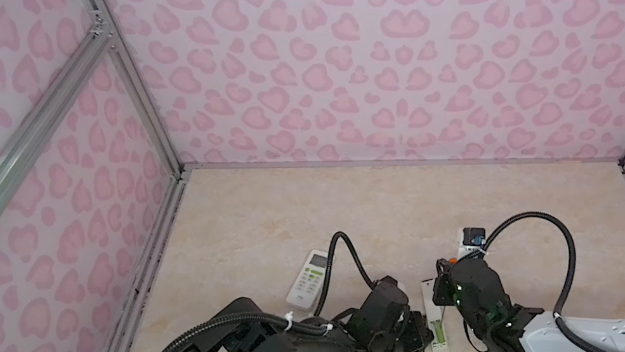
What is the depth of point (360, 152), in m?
1.240
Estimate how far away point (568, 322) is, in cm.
61.0
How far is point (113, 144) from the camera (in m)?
1.002
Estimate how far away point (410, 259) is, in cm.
105.2
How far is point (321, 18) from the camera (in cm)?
96.9
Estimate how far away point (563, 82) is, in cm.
109.0
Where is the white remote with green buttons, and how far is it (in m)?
(311, 276), 1.001 m
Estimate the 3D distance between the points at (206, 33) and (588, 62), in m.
0.825
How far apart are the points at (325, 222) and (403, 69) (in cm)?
39.1
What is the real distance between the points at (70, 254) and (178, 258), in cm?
22.5
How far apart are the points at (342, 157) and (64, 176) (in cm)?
62.1
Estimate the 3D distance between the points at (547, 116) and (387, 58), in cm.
42.6
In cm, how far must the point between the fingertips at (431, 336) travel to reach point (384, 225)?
29.9
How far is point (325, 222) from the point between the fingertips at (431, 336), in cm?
37.3
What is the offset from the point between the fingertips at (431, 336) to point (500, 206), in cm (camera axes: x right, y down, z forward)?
19.3, -24.8, 23.2
